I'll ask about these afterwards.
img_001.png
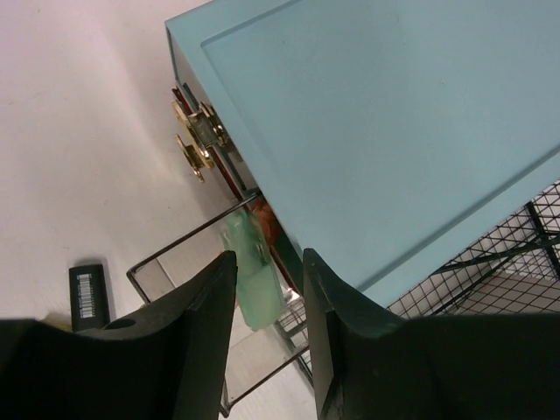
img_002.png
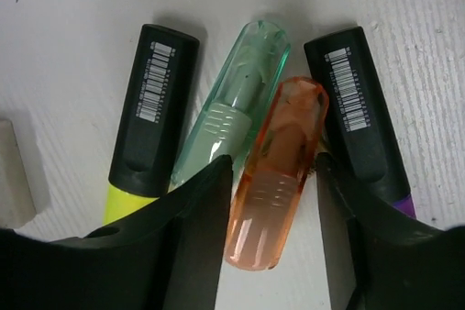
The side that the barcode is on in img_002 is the right.
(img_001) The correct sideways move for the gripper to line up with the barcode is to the left.
